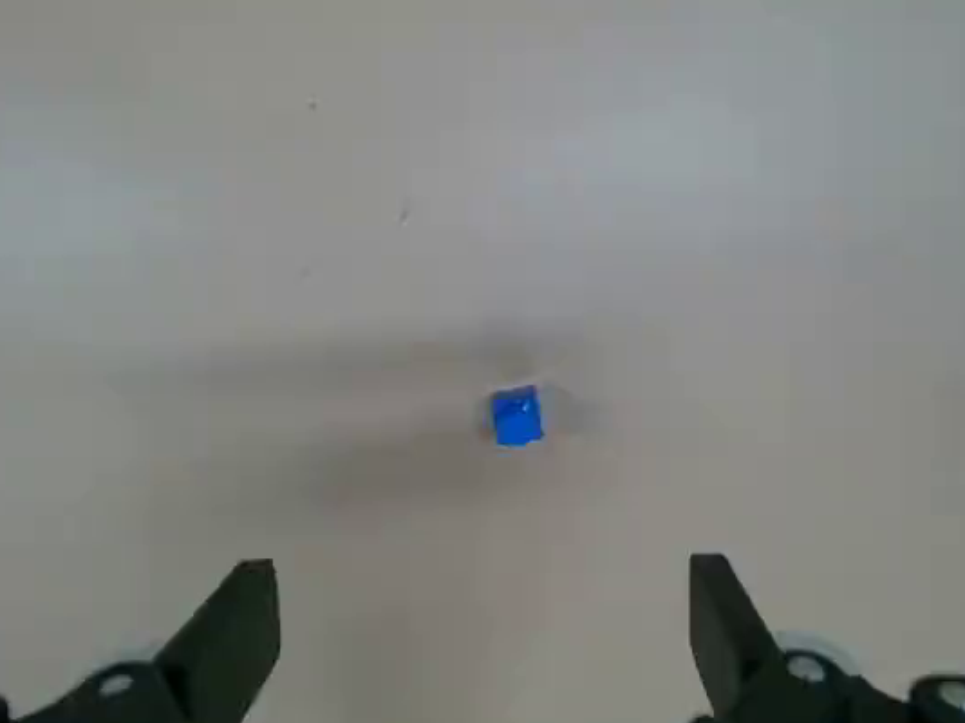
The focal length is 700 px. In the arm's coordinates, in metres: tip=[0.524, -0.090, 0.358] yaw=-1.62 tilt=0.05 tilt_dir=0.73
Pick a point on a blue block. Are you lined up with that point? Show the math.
Blue block: at (515, 411)
Spot straight below the gripper: (535, 351)
Offset right in the picture ≈ -0.012 m
Offset up in the picture ≈ -0.035 m
Picture right, in the arm's axes = (cos(yaw), sin(yaw)) = (cos(-1.62), sin(-1.62)) = (-0.049, -0.999)
Picture up, in the arm's axes = (-sin(yaw), cos(yaw)) = (0.999, -0.049)
Move = offset right · picture right + offset up · picture up = -0.012 · (-0.049, -0.999) + (-0.035) · (0.999, -0.049) = (-0.034, 0.014) m
Goal = tip + move = (0.524, -0.090) + (-0.034, 0.014) = (0.490, -0.076) m
Length of the move = √((-0.034)² + 0.014²) = 0.037 m
Lined up (within 0.02 m)? 0.037 ≥ 0.02, so no
